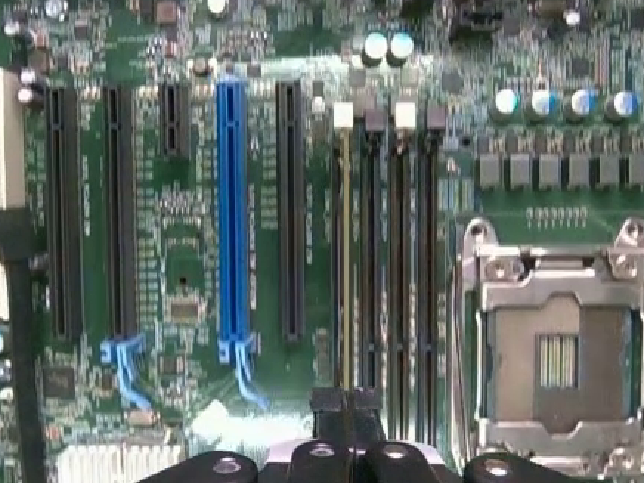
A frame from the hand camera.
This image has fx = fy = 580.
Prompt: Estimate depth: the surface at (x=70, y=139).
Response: 8.1 in

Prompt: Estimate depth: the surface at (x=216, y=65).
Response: 8.2 in

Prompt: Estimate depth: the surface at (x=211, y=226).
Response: 8.3 in

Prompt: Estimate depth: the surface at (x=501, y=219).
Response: 8.3 in

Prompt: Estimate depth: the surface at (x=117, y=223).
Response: 8.2 in

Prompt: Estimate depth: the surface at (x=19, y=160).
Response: 8.0 in

